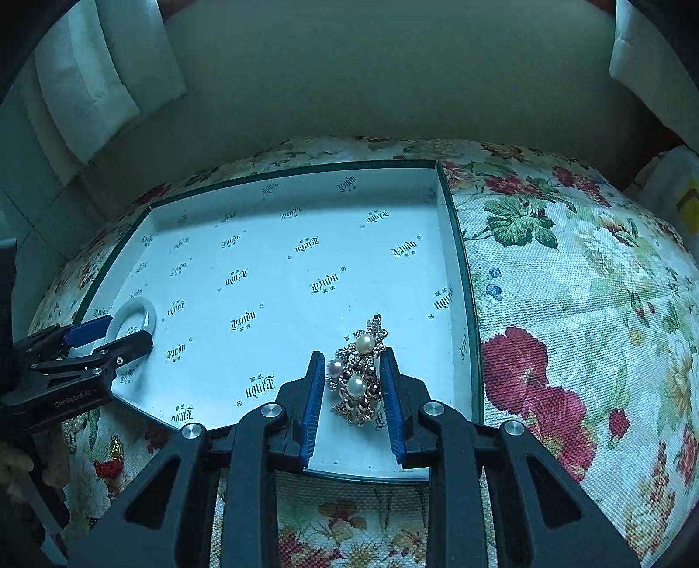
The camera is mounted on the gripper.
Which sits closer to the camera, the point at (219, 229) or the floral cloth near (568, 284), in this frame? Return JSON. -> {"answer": "floral cloth near (568, 284)"}
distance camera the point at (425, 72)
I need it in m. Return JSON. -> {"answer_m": 0.299}
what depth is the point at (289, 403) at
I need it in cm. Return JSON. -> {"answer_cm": 8.4}
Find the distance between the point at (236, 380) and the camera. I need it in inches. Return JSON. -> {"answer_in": 5.5}
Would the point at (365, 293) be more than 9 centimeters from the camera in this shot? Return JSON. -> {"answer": true}
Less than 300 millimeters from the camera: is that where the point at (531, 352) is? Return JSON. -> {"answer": true}
